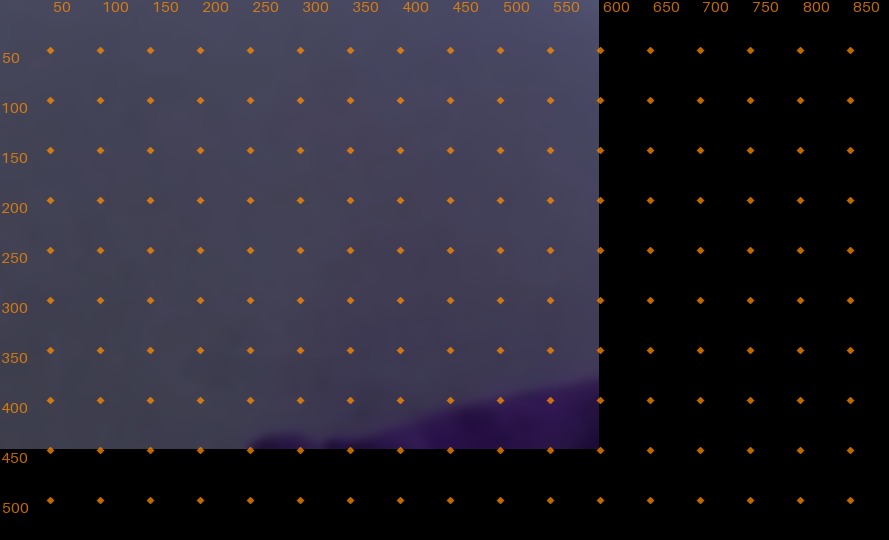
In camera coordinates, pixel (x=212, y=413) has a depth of 12.9 cm.
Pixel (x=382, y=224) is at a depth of 15.4 cm.
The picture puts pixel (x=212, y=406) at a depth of 12.9 cm.
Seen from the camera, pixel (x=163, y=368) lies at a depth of 13.0 cm.
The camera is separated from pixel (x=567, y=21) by 19.9 cm.
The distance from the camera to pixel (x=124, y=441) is 12.3 cm.
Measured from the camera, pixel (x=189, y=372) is 13.1 cm away.
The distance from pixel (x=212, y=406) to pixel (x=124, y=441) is 1.8 cm.
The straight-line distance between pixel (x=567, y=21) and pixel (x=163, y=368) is 15.6 cm.
